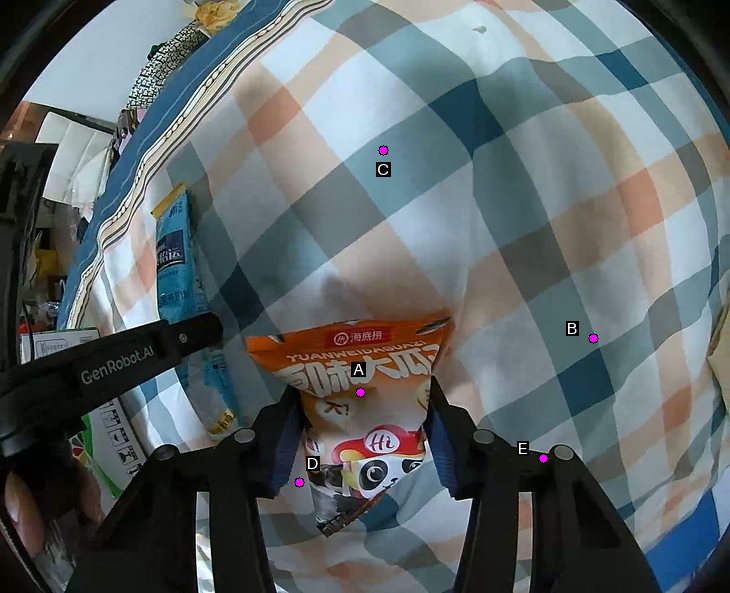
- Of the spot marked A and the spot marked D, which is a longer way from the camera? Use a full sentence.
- Between the spot marked D and the spot marked A, the one that lies farther from the camera is the spot marked D.
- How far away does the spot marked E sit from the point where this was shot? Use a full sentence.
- The distance between the lens and the spot marked E is 64 mm.
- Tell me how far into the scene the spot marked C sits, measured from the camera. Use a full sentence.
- The estimated depth of the spot marked C from the camera is 102 mm.
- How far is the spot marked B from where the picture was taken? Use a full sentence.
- Along the camera's viewing axis, the spot marked B is 101 mm out.
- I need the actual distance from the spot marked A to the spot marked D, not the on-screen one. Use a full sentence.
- The distance from the spot marked A to the spot marked D is 95 mm.
